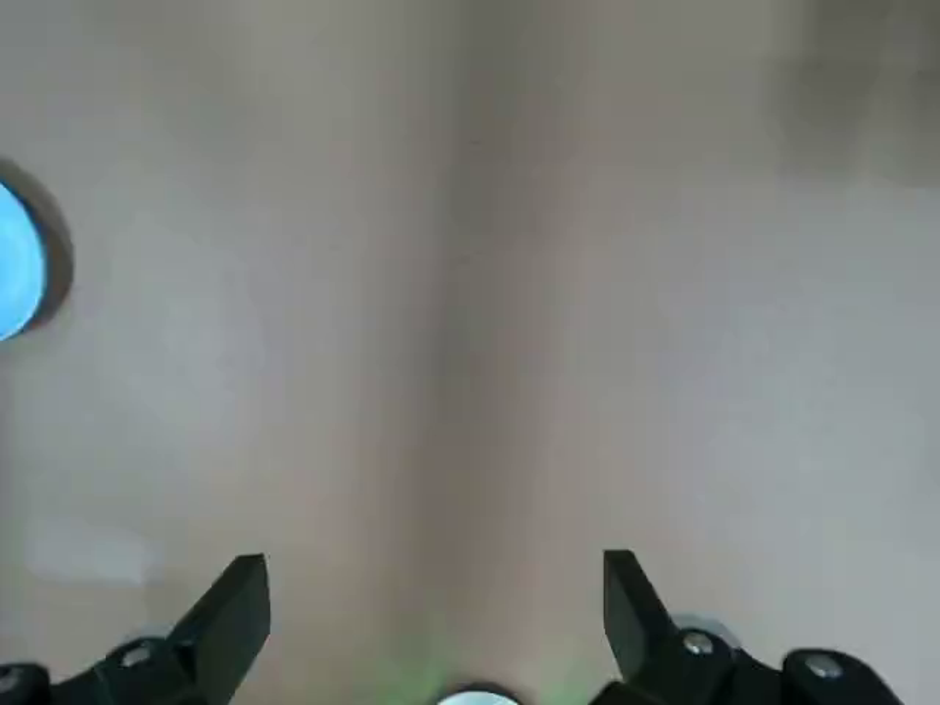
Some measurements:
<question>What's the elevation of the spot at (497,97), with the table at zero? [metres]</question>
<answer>0.000 m.</answer>
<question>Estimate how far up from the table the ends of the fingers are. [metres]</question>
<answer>0.442 m.</answer>
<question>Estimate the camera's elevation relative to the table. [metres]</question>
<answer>0.579 m.</answer>
